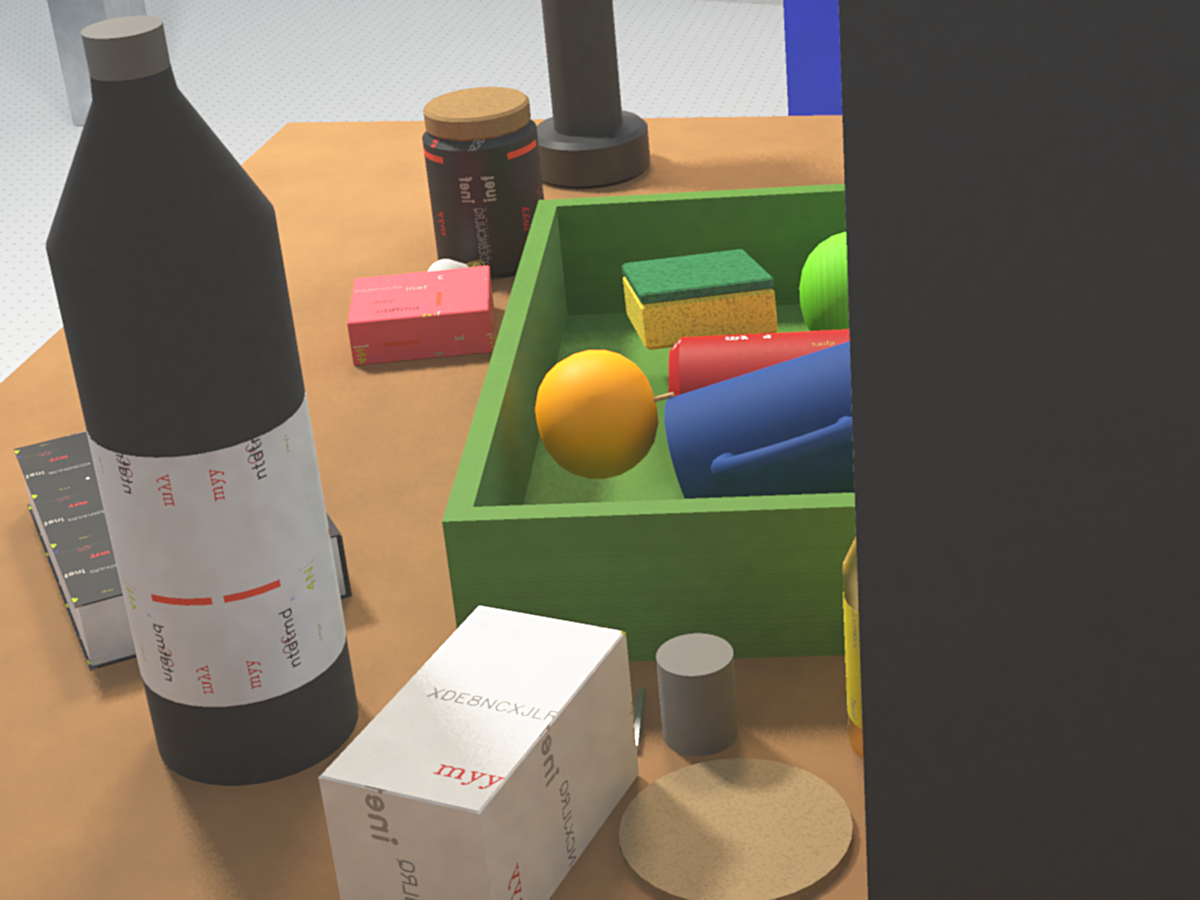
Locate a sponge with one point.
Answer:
[698, 297]

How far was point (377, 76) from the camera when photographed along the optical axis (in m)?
4.080

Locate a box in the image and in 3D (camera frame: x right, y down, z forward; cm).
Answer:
(421, 315), at (-10.7, -8.0, 120.9)

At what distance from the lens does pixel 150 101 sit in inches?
29.30

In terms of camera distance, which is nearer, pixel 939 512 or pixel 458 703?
pixel 939 512

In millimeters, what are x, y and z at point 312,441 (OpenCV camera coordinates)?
(-117, -3, 825)

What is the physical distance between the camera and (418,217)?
1.444 metres

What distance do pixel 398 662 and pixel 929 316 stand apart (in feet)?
1.490

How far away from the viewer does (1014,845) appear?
0.599 meters

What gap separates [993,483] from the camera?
0.545m

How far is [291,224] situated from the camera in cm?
145.4

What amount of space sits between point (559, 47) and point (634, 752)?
741 millimetres

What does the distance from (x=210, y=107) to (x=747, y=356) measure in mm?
3146

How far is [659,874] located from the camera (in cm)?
76.6

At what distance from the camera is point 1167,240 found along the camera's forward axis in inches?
20.05

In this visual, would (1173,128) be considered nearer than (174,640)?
Yes

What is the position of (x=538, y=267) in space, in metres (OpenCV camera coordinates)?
(-0.034, -0.102, 1.136)

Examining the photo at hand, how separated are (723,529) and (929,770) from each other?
0.291 meters

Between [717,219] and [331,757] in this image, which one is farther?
[717,219]
